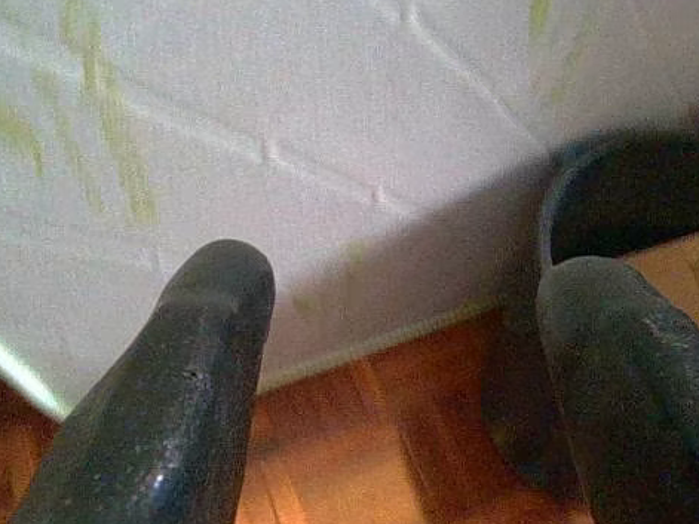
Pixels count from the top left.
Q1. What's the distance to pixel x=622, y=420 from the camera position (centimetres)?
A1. approximately 6.9 centimetres

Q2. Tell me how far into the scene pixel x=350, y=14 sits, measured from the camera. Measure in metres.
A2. approximately 0.301 metres

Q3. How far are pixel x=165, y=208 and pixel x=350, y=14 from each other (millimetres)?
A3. approximately 162 millimetres

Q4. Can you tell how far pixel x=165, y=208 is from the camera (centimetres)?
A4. approximately 37.2 centimetres

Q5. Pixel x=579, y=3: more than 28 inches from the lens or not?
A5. no

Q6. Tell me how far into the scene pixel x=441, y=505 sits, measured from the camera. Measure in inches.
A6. approximately 24.0 inches

